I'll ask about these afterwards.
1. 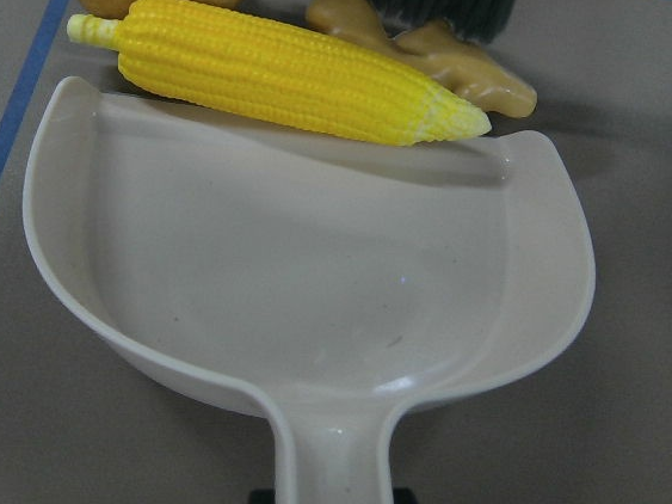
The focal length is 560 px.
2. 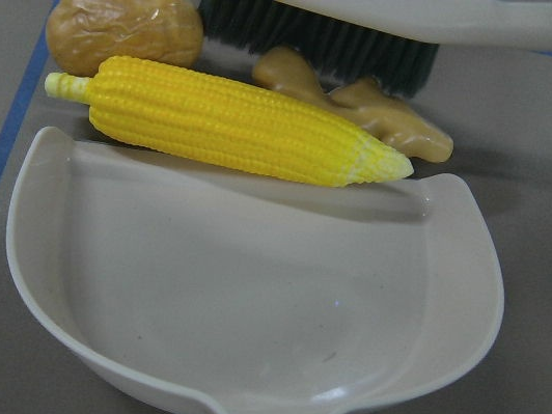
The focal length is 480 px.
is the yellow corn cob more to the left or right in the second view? left
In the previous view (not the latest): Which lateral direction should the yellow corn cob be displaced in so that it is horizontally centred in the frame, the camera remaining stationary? right
